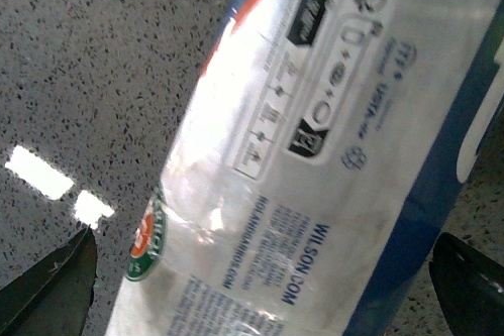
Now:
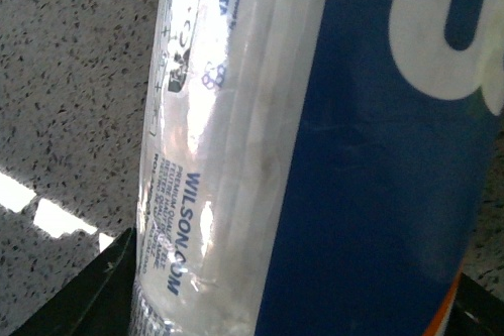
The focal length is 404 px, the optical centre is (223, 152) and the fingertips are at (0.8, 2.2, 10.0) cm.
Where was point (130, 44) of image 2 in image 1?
[204, 42]
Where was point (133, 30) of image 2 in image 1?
[208, 31]
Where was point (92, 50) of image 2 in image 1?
[170, 46]
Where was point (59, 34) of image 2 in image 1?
[141, 31]
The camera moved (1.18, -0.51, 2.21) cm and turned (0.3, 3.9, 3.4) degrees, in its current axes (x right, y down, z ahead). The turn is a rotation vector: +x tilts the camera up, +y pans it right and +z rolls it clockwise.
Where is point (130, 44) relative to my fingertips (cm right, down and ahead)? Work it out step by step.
In image 1: (204, 42)
Lens distortion: small
Without the rotation = (204, 42) rotated by (-0.3, -3.9, -3.4) degrees = (170, 46)
Parallax in x = 170 - 130 = 40 px
Pixels from centre = 170 - 223 = -53 px
Depth = (focal length * move right - pixels from centre * move ahead) / parallax = (404 * 1.18 - (-53) * 2.21) / 40 = (476.72 - (-117.13)) / 40 = 593.85 / 40 = 14.8 cm
Right of the camera = (x - centre x) * depth / focal length = (130 - 223) * 14.8 / 404 = -3.4 cm
Down from the camera = (y - centre y) * depth / focal length = (44 - 152) * 14.8 / 404 = -4.0 cm
Offset = (right, down, depth) - fingertips = (-3.4, -4.0, 14.8) - (0.8, 2.2, 10.0) = (-4.2, -6.2, 4.8) cm
Between the fingers? no
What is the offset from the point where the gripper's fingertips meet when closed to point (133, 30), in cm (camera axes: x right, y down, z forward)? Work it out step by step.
In image 1: (208, 31)
Lens distortion: small
Without the rotation = (208, 31) rotated by (-0.3, -3.9, -3.4) degrees = (173, 35)
Parallax in x = 173 - 133 = 40 px
Pixels from centre = 173 - 223 = -50 px
Depth = (focal length * move right - pixels from centre * move ahead) / parallax = (404 * 1.18 - (-50) * 2.21) / 40 = (476.72 - (-110.5)) / 40 = 587.22 / 40 = 14.7 cm
Right of the camera = (x - centre x) * depth / focal length = (133 - 223) * 14.7 / 404 = -3.3 cm
Down from the camera = (y - centre y) * depth / focal length = (30 - 152) * 14.7 / 404 = -4.4 cm
Offset = (right, down, depth) - fingertips = (-3.3, -4.4, 14.7) - (0.8, 2.2, 10.0) = (-4.1, -6.6, 4.7) cm
Between the fingers? no
